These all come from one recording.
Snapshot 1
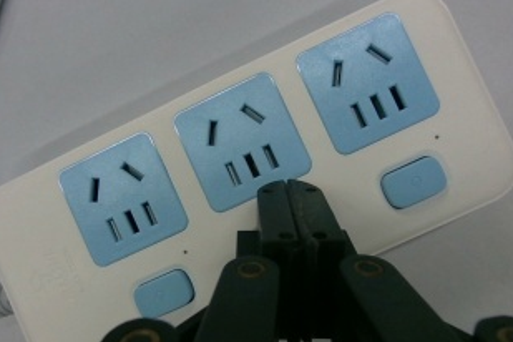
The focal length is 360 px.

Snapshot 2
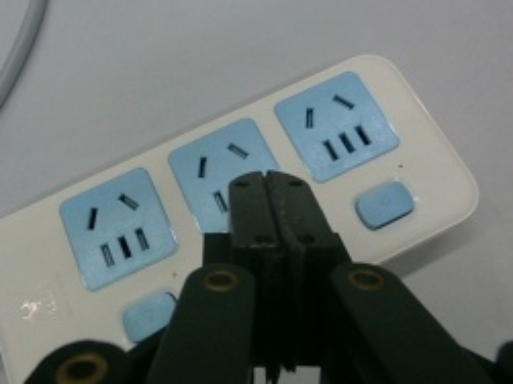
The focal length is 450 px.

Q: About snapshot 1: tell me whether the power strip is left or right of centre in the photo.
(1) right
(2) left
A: 1
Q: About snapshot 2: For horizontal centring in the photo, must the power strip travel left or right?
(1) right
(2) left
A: 1
